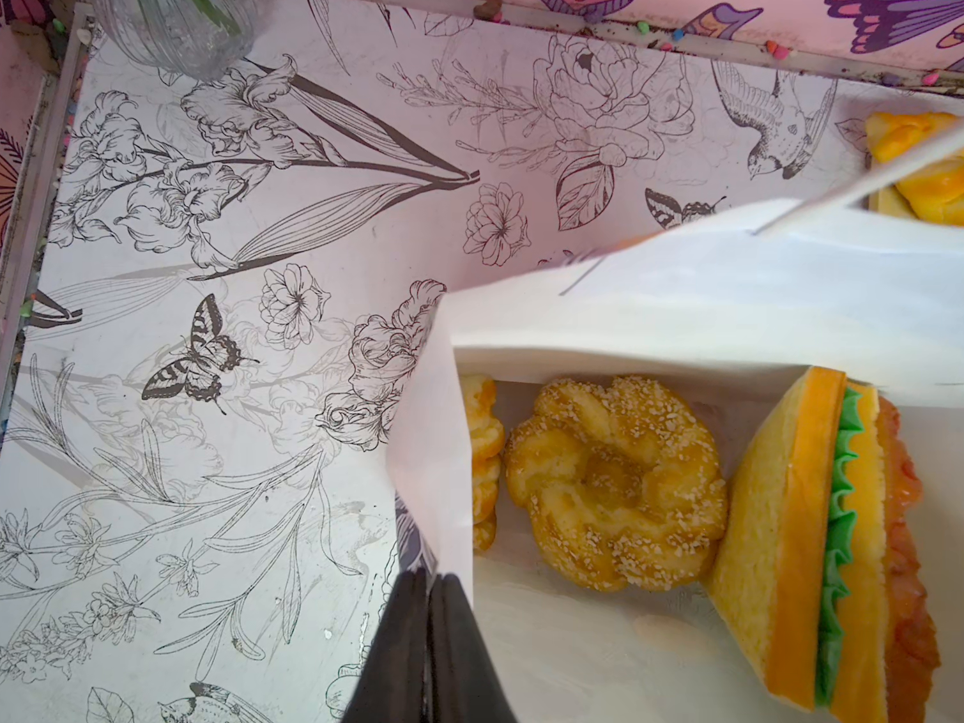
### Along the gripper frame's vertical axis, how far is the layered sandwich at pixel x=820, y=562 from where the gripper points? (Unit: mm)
down by 66 millimeters

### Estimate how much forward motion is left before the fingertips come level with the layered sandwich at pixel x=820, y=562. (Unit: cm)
6.0 centimeters

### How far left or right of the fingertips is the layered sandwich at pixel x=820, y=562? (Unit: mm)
right by 160 millimeters

